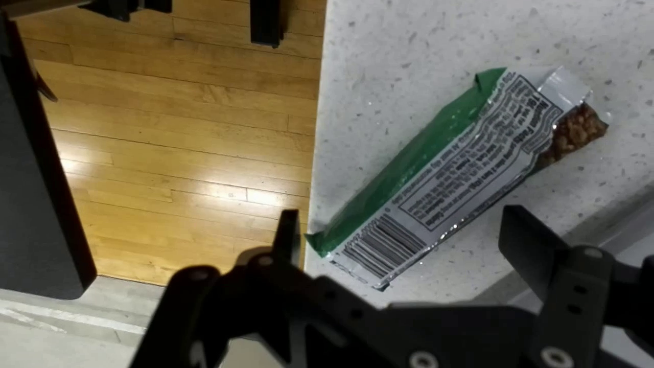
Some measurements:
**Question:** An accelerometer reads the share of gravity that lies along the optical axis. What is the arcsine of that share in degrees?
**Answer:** 56

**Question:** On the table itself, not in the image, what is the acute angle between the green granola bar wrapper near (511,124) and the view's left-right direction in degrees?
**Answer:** 46

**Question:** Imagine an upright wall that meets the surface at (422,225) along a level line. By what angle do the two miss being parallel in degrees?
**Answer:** 84

